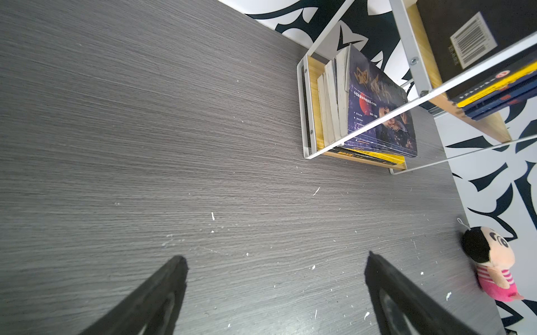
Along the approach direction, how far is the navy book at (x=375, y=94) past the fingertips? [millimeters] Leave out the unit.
293
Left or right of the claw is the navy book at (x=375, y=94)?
right
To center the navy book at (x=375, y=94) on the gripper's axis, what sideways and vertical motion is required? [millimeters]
right 185, up 35
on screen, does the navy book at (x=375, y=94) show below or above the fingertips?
above
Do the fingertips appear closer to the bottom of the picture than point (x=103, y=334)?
no
